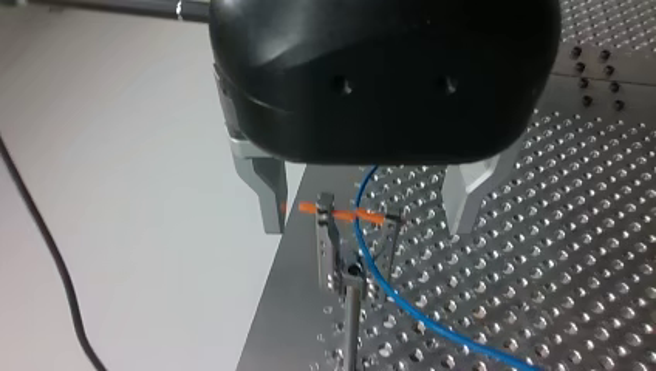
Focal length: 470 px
[request] Who's closer to the camera, the spot at [75, 229] or the spot at [616, 306]?
[reply] The spot at [616, 306]
[request] How far does the camera sit from the spot at [570, 272]?
[reply] 347 millimeters
[request] i need the depth for the spot at [191, 197]
[reply] 416 millimeters
